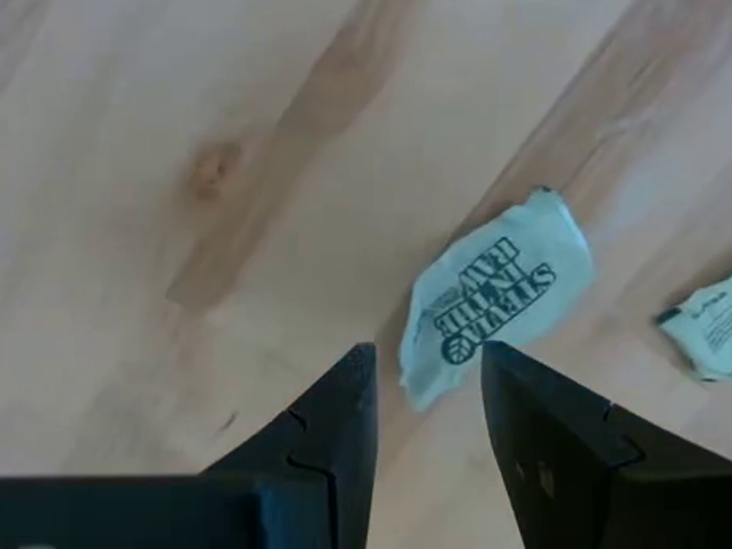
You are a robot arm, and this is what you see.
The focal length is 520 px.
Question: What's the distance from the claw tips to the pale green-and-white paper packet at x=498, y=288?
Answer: 2.5 cm

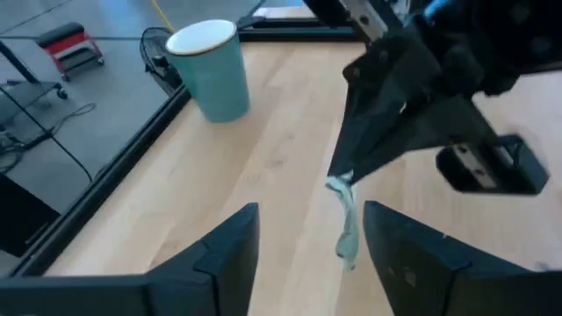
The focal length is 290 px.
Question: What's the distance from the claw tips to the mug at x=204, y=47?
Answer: 28.9 cm

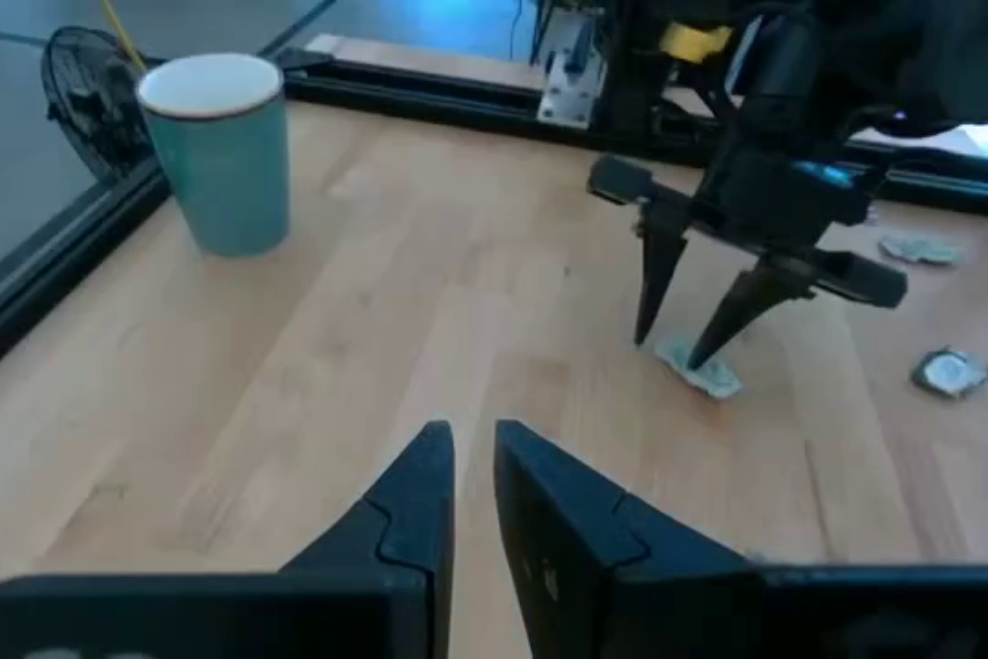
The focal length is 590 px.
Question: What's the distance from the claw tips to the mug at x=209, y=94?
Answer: 34.0 cm

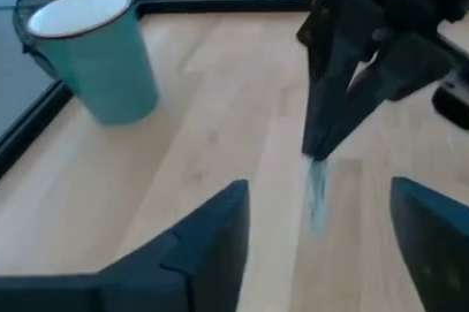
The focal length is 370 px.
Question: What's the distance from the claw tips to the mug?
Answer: 29.1 cm

